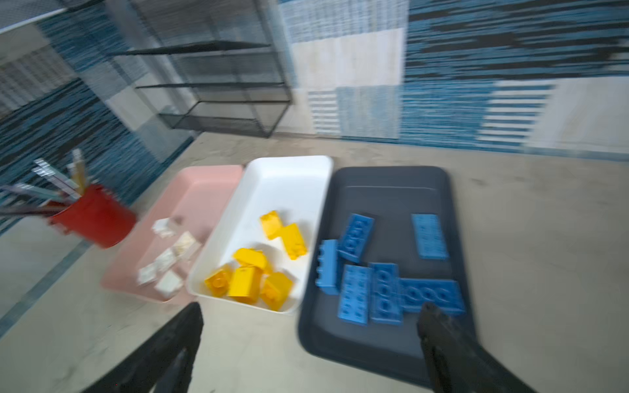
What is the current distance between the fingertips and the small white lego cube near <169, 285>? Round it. Roughly 37 cm
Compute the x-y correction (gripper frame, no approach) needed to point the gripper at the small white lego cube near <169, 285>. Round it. Left: 23 cm, then down: 20 cm
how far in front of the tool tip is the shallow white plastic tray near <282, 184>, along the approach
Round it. Roughly 36 cm
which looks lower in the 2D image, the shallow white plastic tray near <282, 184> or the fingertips The fingertips
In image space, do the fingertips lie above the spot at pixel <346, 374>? Yes
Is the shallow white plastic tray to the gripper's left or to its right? Left
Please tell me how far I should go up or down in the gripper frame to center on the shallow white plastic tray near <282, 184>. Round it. Down: 11 cm
